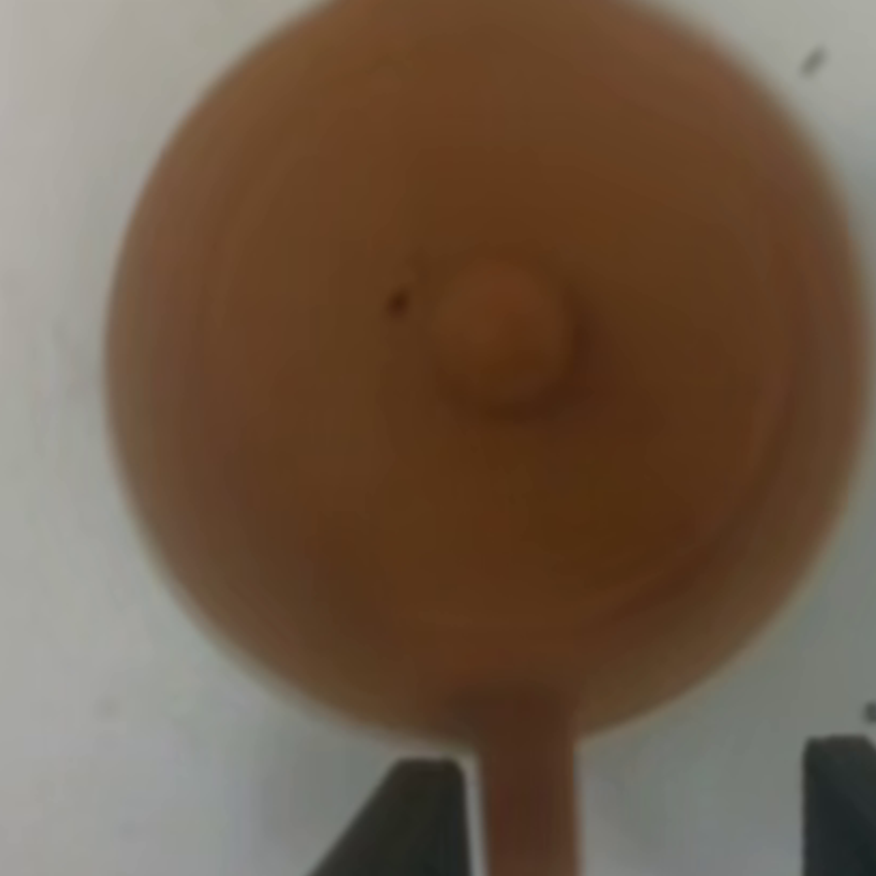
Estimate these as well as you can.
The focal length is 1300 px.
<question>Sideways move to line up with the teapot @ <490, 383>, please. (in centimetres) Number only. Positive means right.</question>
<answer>-1.3</answer>
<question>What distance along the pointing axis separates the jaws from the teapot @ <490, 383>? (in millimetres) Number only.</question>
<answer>77</answer>
